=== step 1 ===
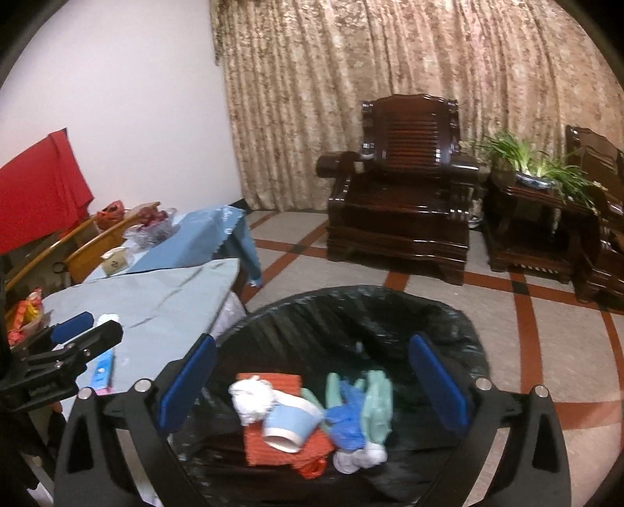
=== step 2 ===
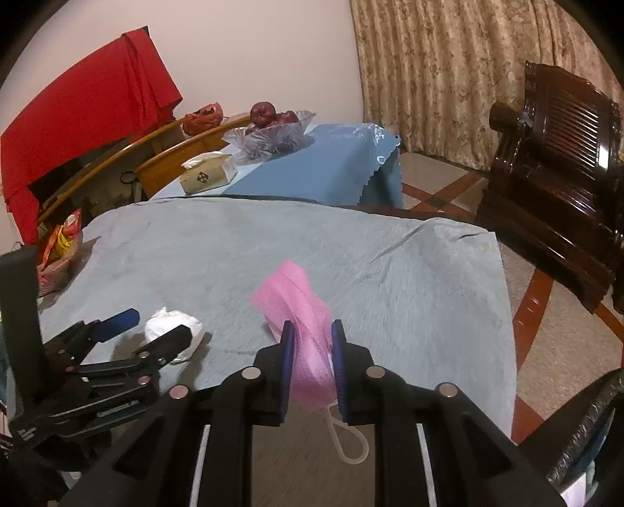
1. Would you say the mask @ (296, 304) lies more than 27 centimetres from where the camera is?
nope
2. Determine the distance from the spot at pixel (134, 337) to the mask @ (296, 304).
22.5 centimetres
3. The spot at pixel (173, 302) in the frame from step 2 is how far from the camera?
24.4 centimetres
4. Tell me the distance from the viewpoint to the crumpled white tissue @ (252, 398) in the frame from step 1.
27.7 centimetres
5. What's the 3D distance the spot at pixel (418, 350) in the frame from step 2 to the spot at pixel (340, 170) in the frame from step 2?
38.9 centimetres
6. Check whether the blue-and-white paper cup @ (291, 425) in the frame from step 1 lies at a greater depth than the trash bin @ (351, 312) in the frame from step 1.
nope
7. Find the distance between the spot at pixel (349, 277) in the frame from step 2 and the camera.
22.2 centimetres
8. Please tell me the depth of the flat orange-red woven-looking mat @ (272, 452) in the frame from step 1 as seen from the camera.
24.1 centimetres
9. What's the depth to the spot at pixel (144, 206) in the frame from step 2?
52.7 centimetres
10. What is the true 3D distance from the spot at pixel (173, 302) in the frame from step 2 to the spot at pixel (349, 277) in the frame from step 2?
20.0 centimetres
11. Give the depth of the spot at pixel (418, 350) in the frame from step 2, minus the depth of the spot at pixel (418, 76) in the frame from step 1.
-102.5 centimetres
